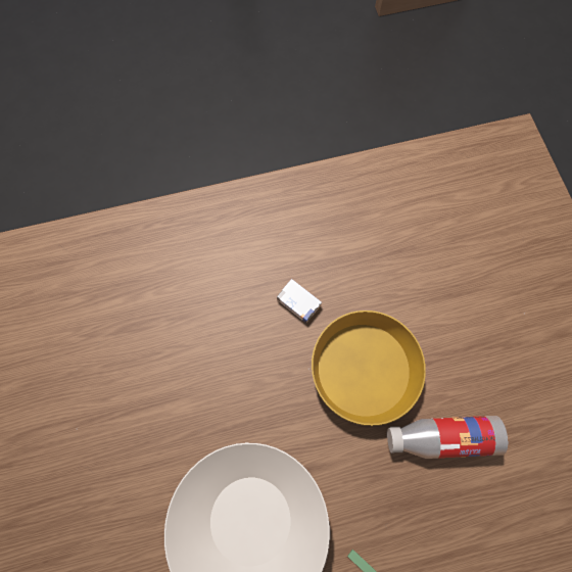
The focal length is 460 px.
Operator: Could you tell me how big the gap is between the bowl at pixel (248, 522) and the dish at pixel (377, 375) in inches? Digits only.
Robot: 3.0
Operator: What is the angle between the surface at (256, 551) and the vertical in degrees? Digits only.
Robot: 90
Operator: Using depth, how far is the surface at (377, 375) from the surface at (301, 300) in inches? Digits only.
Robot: 5.7
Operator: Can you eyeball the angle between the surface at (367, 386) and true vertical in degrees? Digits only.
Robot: 90
